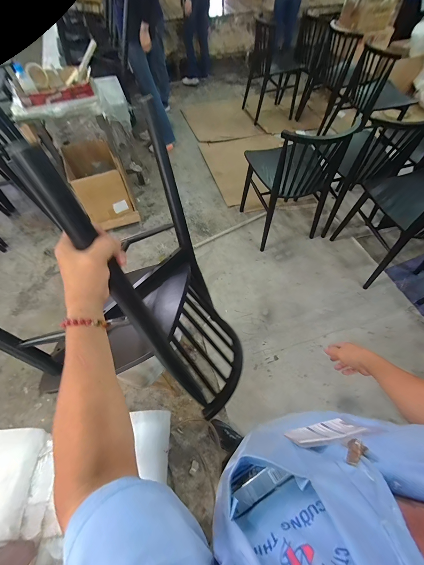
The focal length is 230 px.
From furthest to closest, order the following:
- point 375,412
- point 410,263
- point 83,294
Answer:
point 410,263, point 375,412, point 83,294

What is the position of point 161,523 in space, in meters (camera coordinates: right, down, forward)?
(-0.040, 0.190, 0.184)

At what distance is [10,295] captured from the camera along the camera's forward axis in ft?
5.327

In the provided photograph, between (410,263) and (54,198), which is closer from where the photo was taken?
(54,198)

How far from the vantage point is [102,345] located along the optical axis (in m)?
0.312

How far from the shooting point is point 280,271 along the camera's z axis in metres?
1.656

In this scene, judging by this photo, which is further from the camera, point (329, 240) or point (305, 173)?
point (329, 240)

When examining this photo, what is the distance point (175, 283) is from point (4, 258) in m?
1.772

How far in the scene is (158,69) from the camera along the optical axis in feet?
7.151

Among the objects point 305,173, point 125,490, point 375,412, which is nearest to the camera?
point 125,490

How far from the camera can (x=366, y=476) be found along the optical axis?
0.187 m

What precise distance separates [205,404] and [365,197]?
1462mm

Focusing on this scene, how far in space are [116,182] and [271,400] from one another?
5.358 ft

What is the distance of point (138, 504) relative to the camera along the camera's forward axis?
0.637ft

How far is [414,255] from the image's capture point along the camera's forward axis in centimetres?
182.6

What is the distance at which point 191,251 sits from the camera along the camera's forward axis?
77.2 centimetres

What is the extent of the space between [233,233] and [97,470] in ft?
5.536

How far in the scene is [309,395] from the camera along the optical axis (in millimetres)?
1242

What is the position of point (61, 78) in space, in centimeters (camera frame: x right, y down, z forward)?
(-78.9, -107.2, 122.4)

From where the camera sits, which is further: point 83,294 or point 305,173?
point 305,173

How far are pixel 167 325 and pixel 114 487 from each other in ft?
1.243

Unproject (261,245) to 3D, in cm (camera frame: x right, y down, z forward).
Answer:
(36.6, -26.9, 170.4)

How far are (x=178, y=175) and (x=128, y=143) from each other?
1.650 ft
